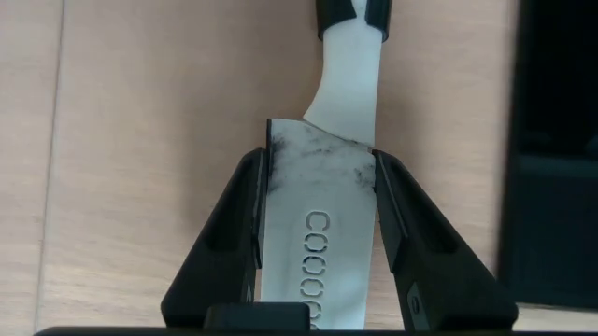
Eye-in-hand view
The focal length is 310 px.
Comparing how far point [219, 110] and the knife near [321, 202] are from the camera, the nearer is the knife near [321, 202].
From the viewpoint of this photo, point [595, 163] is 150mm away.
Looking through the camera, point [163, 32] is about 149mm away.
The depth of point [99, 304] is 142mm.
